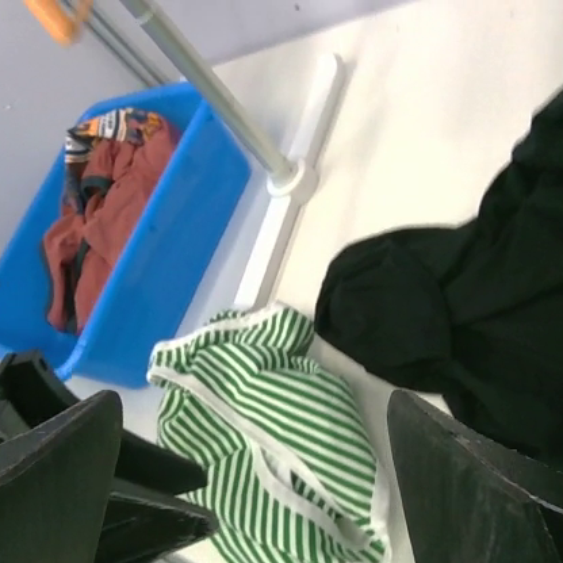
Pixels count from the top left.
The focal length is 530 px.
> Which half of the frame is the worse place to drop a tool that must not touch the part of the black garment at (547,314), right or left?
right
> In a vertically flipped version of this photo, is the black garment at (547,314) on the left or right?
right
